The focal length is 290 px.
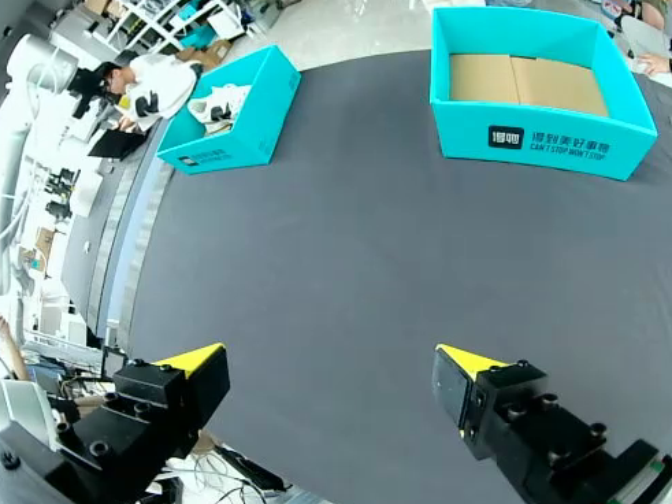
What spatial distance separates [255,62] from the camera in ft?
2.13

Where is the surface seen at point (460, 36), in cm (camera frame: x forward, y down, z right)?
(44.2, -45.7, 26.8)

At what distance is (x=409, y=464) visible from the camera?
35.4 centimetres

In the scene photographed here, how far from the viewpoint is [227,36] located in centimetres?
267.4

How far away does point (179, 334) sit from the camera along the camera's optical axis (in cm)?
64.7

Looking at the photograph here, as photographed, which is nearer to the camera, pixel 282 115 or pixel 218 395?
pixel 218 395

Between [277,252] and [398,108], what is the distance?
388mm

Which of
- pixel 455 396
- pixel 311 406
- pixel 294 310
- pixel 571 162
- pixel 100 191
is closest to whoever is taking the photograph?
pixel 455 396

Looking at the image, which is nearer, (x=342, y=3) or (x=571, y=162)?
(x=571, y=162)

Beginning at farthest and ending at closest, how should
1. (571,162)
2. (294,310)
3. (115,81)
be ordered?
(115,81), (294,310), (571,162)

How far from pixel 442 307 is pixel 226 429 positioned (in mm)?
517

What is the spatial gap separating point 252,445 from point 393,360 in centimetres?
35.3

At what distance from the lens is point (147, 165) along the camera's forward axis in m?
1.15

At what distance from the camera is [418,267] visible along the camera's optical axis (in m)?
0.44

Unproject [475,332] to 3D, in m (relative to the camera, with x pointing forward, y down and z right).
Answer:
(0.376, 0.118, 0.205)

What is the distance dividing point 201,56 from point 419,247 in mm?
3679

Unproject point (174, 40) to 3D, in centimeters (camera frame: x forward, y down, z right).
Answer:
(269.3, -291.3, -222.9)

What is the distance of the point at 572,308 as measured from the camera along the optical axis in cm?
31.4

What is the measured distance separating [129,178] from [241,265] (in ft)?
3.46

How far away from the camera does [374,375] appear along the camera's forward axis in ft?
1.39

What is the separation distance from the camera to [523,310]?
13.83 inches

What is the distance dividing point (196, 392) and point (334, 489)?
0.49 metres

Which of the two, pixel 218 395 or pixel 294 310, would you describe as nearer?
pixel 218 395
